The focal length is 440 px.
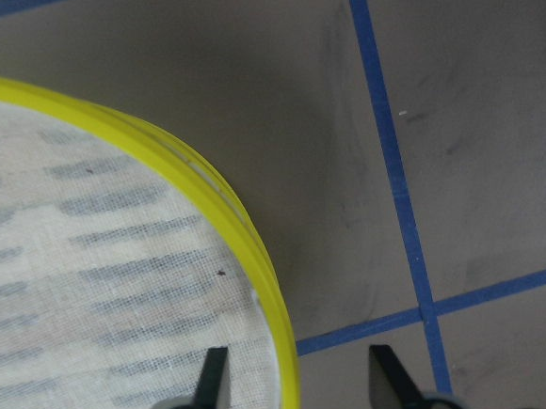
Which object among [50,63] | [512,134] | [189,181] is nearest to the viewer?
[189,181]

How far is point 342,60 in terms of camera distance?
0.253m

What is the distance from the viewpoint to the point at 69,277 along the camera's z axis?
17.0 cm

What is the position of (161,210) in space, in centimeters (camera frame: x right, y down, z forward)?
(-4.3, 0.2, 16.7)

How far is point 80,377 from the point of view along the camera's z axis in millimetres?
176

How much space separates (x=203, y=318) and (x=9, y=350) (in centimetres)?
7.9

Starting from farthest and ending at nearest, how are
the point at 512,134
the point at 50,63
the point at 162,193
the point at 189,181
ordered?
the point at 512,134 > the point at 50,63 > the point at 162,193 > the point at 189,181

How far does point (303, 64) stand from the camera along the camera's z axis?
0.826 feet

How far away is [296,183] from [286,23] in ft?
0.302

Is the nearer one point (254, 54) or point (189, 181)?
point (189, 181)

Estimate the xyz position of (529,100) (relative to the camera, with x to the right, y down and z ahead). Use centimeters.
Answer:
(15.6, -6.3, 26.5)

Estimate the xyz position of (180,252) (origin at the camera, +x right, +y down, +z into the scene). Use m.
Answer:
(-0.037, 0.019, 0.171)

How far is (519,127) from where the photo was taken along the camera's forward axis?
266 millimetres

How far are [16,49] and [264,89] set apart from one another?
139 mm

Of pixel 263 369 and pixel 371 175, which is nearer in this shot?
pixel 263 369

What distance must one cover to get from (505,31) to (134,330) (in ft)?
0.858

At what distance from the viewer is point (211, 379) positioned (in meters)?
0.130

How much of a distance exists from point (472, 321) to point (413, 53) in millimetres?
171

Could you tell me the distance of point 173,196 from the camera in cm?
16.6

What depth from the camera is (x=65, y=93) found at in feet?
0.798

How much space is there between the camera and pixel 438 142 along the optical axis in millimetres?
263

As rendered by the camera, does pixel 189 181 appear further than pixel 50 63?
No

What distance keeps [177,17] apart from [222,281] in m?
0.156
